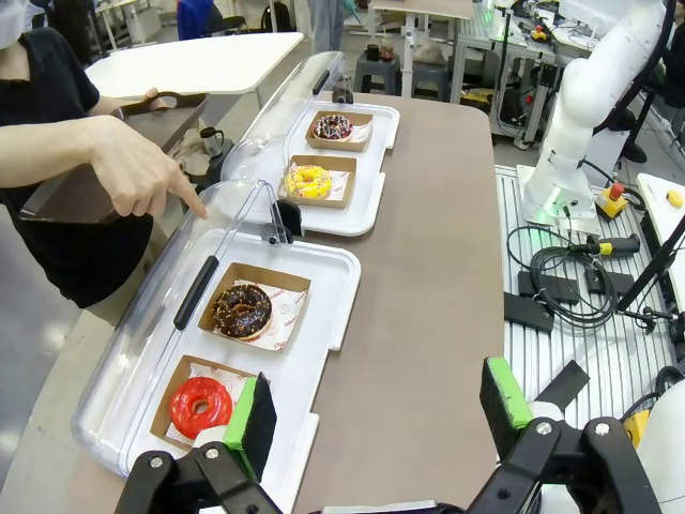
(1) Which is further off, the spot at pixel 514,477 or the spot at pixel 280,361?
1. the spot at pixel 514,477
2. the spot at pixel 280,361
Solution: 2.
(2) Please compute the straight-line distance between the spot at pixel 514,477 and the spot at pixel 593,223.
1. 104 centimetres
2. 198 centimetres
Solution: 1.
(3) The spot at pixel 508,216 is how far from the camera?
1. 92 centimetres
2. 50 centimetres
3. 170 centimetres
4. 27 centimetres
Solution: 1.
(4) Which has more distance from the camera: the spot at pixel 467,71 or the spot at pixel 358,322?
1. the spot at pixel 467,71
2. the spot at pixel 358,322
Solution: 1.
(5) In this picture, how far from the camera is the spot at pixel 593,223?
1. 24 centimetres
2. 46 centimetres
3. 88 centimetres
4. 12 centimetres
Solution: 3.
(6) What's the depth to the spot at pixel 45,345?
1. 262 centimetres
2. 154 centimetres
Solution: 2.
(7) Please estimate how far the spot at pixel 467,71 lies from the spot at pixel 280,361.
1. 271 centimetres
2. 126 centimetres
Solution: 1.
